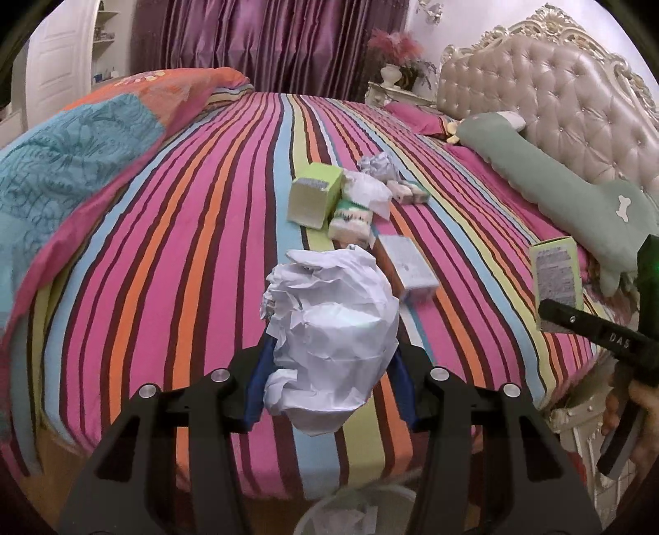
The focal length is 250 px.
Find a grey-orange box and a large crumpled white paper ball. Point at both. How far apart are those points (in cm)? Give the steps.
Grey-orange box: pixel (408, 264), depth ≈ 26.5 cm
Large crumpled white paper ball: pixel (330, 338), depth ≈ 7.8 cm
Gap across the image ≈ 9.0 cm
Depth gap = 26.5 - 7.8 = 18.7 cm
Total distance = √(gap across the image² + depth gap²) = √(9.0² + 18.7²) = 20.8 cm
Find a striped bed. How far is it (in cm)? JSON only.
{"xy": [185, 247], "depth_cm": 26.3}
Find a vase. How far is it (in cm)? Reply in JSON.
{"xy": [391, 78], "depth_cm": 165.4}
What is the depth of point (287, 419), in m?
0.17
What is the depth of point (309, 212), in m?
0.31
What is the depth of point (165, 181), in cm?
35.3
